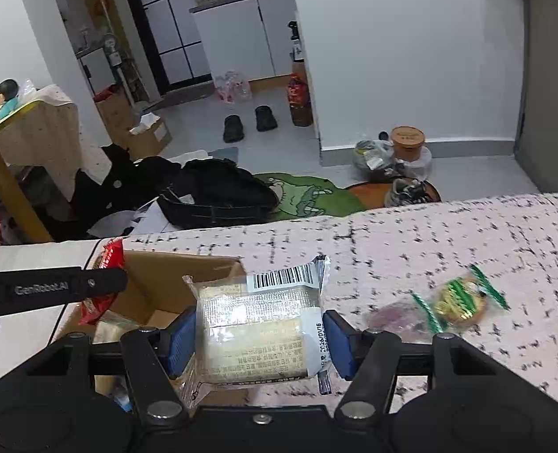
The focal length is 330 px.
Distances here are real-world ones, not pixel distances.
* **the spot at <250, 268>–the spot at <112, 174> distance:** 45.1 inches.
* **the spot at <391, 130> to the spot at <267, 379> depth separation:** 46.0 inches.
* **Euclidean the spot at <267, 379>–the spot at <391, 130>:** 52.8 inches.
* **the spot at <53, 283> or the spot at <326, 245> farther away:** The spot at <326, 245>.
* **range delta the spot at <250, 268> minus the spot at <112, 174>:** -34.7 inches.
